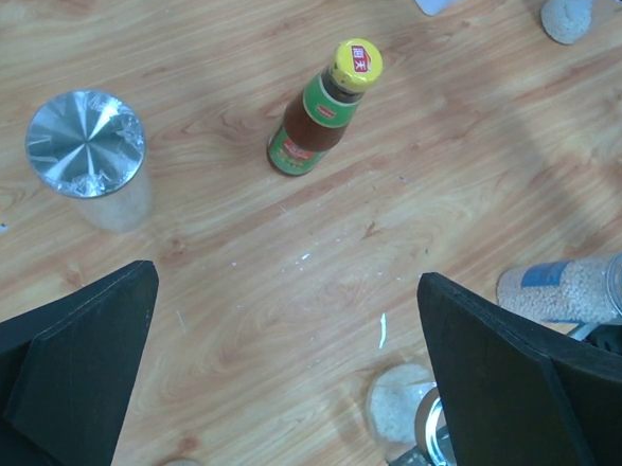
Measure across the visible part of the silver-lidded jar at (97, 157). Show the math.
Physical size ≈ 6.5 cm
Endpoints: (65, 195), (135, 114)
Apparent size = sqrt((135 - 65)^2 + (195 - 114)^2) = 107 px
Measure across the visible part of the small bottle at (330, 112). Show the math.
Physical size ≈ 4.2 cm
Endpoints: (304, 89), (346, 126)
Apparent size = sqrt((346 - 304)^2 + (126 - 89)^2) = 56 px
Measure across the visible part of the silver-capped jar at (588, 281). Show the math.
Physical size ≈ 5.6 cm
Endpoints: (588, 257), (588, 322)
Apparent size = 322 - 257 = 65 px
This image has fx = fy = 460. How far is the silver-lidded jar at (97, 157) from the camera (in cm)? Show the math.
Depth = focal length * physical size / apparent size = 460 * 6.5 / 107 = 27.9 cm
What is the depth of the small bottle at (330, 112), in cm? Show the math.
Depth = focal length * physical size / apparent size = 460 * 4.2 / 56 = 34.5 cm
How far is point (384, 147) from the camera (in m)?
0.495
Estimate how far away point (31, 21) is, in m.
0.435
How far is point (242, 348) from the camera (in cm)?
42.1
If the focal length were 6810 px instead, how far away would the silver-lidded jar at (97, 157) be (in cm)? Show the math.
Depth = focal length * physical size / apparent size = 6810 * 6.5 / 107 = 413.7 cm
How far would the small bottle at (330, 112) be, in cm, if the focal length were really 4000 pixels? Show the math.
Depth = focal length * physical size / apparent size = 4000 * 4.2 / 56 = 300.0 cm
